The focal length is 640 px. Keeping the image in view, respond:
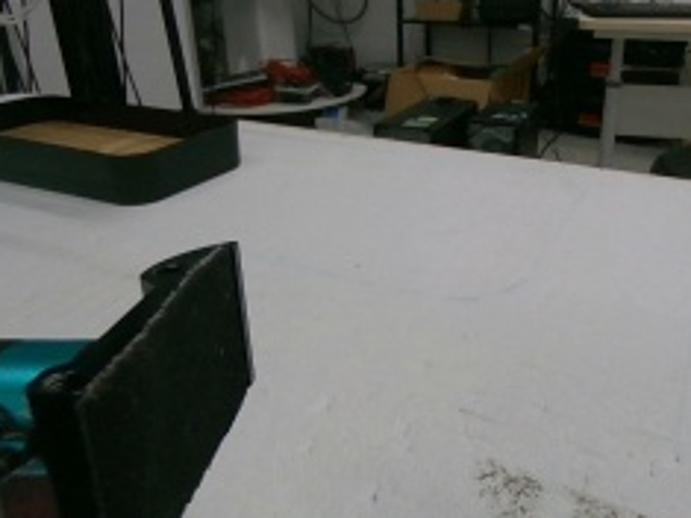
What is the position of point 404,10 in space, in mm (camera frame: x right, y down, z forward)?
(285, -1196, 3042)

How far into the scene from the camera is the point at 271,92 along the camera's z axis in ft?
9.49

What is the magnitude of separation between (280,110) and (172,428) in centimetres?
283.4

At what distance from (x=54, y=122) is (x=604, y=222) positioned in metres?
0.43

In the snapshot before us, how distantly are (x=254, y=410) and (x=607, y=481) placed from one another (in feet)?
0.37

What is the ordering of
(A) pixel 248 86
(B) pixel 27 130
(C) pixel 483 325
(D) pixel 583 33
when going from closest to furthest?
(C) pixel 483 325
(B) pixel 27 130
(D) pixel 583 33
(A) pixel 248 86

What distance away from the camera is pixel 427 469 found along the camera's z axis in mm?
184

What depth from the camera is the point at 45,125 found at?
0.54m

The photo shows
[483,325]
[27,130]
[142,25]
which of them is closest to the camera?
[483,325]

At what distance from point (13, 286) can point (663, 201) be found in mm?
336

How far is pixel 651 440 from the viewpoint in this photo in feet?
0.61

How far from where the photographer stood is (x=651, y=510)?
16.2 centimetres

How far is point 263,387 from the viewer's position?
0.23 m

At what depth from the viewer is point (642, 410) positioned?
197 mm

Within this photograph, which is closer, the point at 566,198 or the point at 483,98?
the point at 566,198

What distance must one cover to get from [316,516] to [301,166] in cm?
30.0

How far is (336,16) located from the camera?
11.085 ft

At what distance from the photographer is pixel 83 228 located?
0.36 m

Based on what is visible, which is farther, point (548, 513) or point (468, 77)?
point (468, 77)

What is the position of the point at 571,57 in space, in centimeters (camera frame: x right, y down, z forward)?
(95.3, -85.4, 257.2)

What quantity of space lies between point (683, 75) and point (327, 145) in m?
2.15

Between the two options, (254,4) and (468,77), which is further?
(254,4)

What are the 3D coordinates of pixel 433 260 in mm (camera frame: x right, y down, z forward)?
(43, 1, 303)
